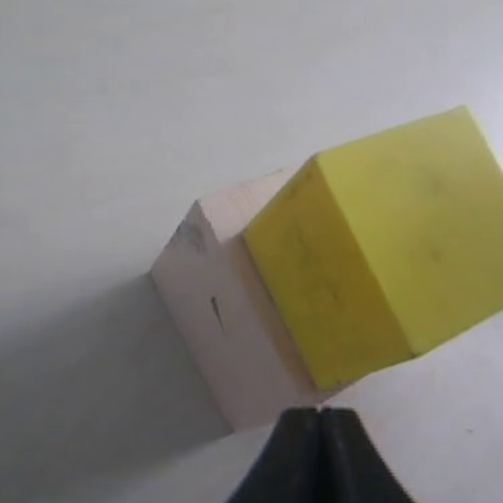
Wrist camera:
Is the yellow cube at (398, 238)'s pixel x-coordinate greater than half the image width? Yes.
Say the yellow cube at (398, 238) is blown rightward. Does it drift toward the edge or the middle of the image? The edge.
